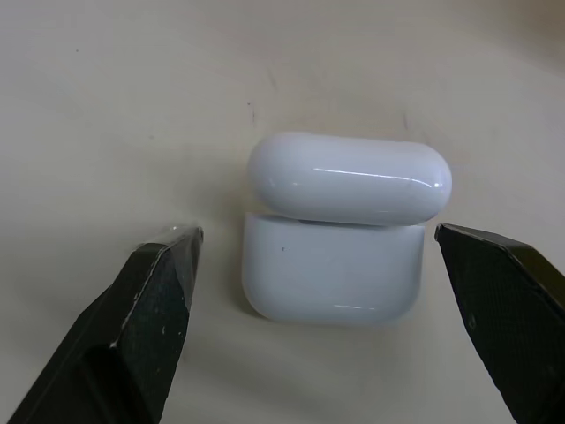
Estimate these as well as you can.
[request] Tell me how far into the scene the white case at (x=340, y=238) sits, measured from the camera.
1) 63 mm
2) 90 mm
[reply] 2)
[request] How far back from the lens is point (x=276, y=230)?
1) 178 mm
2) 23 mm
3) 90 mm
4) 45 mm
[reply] 3)
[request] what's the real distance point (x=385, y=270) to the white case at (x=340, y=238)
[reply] 14 mm
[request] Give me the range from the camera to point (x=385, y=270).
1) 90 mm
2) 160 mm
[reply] 1)
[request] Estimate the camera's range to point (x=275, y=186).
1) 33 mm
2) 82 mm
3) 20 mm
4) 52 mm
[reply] 2)
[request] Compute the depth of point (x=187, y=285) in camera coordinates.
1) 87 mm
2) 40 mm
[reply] 1)
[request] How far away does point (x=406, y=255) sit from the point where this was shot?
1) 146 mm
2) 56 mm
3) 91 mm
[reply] 3)
